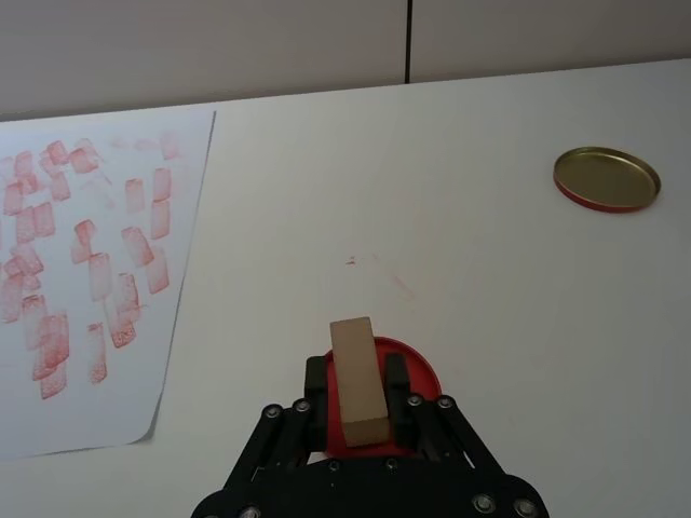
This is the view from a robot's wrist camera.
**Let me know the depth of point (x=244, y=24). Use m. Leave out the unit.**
0.356

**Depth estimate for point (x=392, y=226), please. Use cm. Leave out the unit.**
28.3

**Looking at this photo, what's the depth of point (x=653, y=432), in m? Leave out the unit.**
0.188

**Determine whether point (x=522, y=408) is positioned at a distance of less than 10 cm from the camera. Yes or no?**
No

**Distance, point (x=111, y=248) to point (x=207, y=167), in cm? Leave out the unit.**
9.5

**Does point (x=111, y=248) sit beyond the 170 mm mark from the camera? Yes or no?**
Yes

